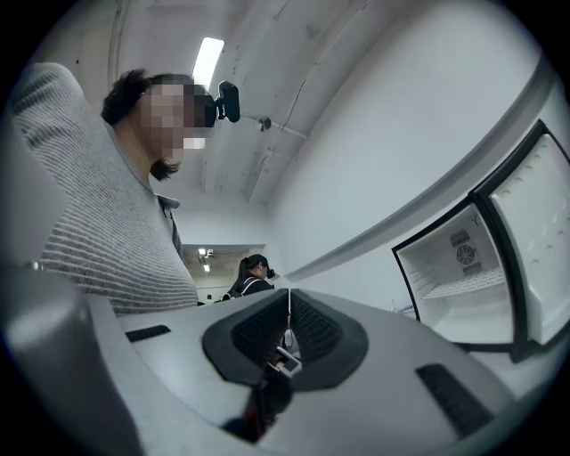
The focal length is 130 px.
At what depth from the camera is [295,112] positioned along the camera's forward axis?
4.792 ft

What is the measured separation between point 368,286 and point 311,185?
1345mm

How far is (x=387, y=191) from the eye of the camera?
89.5 cm

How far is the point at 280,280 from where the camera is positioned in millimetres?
2344

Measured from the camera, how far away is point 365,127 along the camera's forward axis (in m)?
1.013

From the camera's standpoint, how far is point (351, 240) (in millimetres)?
1200

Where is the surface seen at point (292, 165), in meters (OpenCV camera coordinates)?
(0.081, -0.998, 2.146)

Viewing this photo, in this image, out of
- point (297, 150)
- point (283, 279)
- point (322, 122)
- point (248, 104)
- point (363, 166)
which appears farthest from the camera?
point (283, 279)

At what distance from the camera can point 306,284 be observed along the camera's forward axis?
1.901 metres

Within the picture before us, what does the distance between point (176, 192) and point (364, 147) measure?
3.130 m

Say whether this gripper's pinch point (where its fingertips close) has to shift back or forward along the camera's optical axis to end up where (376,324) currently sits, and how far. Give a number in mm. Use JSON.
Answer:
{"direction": "back", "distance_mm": 55}

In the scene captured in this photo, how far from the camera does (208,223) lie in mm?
2255

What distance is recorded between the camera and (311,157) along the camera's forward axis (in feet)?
5.652

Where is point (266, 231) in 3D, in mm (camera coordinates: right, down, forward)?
(-435, 132, 2764)

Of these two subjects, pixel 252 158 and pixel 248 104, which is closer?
pixel 248 104

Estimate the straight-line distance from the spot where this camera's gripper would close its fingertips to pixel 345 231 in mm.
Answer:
1281

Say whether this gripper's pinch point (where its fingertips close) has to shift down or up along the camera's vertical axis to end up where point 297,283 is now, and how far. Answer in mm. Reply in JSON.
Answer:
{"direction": "down", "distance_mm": 920}

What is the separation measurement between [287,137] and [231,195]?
171.2 cm

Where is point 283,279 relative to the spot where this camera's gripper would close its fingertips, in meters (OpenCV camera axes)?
(-0.065, 0.913, 2.179)

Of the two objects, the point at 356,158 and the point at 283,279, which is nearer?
the point at 356,158

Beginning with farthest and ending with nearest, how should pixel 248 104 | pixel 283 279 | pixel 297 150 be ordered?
1. pixel 283 279
2. pixel 297 150
3. pixel 248 104

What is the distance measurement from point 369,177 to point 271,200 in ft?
6.890

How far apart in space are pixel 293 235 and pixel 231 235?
1173mm

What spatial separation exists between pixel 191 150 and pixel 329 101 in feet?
7.415

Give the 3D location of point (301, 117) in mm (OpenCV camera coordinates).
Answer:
(185, -1451, 1527)

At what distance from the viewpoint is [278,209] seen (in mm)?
2526

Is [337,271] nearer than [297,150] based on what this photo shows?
Yes
